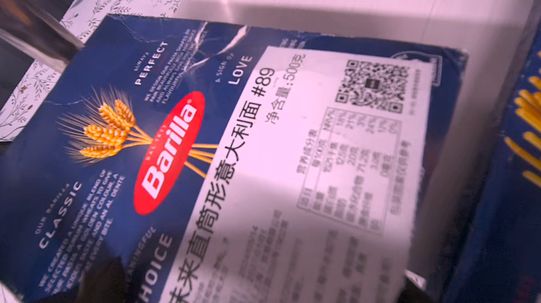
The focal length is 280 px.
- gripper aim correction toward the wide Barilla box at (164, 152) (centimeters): left: 3; up: 2
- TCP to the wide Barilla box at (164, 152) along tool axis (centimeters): 3
